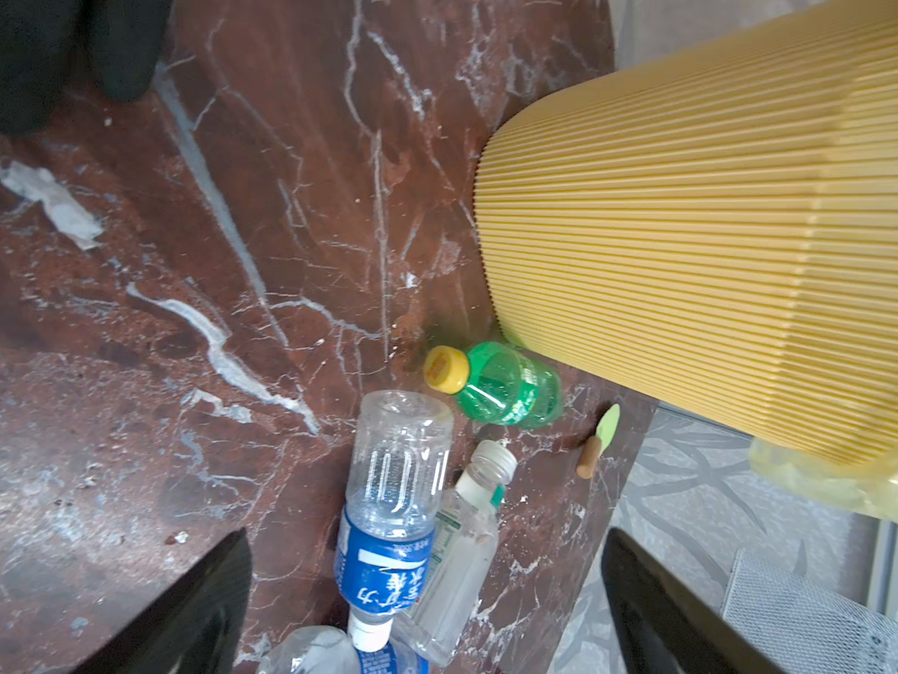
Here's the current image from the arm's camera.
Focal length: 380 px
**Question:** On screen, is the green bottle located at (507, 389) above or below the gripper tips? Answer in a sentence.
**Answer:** In the shot, the green bottle located at (507, 389) is above the gripper tips.

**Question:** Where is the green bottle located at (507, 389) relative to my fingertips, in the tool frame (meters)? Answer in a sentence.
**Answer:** Measured from the fingertips in gripper coordinates, the green bottle located at (507, 389) lies 0.065m right, 0.073m down and 0.174m forward.

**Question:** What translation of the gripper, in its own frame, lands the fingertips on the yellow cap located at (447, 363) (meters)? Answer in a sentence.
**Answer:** The fingertips will meet the yellow cap located at (447, 363) after a gripper-frame move of 0.018m right, 0.045m down and 0.164m forward.

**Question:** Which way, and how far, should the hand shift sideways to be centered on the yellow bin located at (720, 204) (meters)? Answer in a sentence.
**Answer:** Relative to the jaws, the side-to-side position of the yellow bin located at (720, 204) is 0.146m right.

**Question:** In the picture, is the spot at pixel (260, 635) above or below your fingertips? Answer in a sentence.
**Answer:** In the picture, the spot at pixel (260, 635) is below the fingertips.

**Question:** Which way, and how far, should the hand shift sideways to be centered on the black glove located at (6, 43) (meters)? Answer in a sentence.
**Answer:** Relative to the jaws, the side-to-side position of the black glove located at (6, 43) is 0.128m left.

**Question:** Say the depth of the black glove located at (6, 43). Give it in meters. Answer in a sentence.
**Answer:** The distance between the lens and the black glove located at (6, 43) is 0.117m.

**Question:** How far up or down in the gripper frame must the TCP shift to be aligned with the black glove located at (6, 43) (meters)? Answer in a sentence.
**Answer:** In the gripper's frame, the black glove located at (6, 43) sits relative to its pointing line, up or down, at 0.111m up.

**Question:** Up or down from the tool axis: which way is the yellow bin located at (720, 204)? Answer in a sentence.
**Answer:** In the gripper frame, pointing straight at the yellow bin located at (720, 204) requires the gripper to move up.

